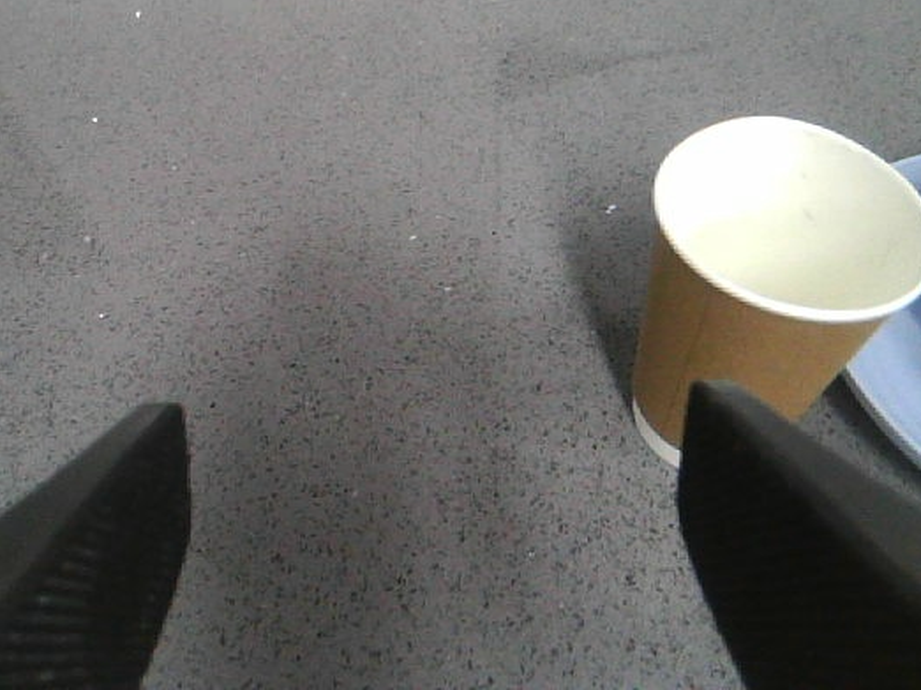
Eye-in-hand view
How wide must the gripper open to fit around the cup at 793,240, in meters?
0.083 meters

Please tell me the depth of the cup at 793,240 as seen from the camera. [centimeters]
32.7 centimeters

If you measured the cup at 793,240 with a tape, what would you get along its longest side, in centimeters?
12.4 centimeters

